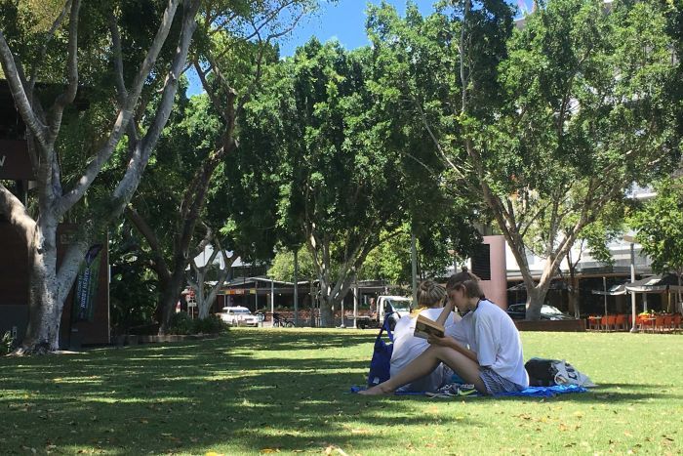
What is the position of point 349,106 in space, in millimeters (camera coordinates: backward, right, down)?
(-34219, 339, -4940)

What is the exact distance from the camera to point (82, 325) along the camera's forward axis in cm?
2370

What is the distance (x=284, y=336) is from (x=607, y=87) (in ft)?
47.2

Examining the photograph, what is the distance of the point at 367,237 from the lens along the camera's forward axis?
39250 millimetres

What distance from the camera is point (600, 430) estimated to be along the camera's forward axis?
6090mm

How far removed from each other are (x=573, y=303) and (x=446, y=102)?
20.8 metres

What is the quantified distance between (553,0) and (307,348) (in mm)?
16263

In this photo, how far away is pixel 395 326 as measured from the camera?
29.4ft

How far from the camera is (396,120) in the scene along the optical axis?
1211 inches

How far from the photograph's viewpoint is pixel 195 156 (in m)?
37.8

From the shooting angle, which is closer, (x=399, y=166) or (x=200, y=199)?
(x=200, y=199)

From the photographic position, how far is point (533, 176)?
29422 mm

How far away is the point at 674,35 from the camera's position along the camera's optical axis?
81.9 ft

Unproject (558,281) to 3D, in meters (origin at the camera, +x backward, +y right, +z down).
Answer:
(-51.88, 13.44, 3.32)

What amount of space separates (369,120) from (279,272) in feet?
121

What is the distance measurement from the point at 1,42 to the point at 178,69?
14.8 feet

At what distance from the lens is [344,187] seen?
116ft

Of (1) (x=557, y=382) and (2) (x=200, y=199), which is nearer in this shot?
(1) (x=557, y=382)

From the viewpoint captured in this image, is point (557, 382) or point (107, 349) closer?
point (557, 382)

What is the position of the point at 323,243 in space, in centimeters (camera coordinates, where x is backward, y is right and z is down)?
(-3972, -86, 74)

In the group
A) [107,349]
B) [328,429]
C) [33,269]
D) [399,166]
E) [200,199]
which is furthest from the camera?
[399,166]

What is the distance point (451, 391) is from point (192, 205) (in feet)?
62.7

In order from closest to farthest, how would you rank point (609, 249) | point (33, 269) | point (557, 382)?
point (557, 382) → point (33, 269) → point (609, 249)
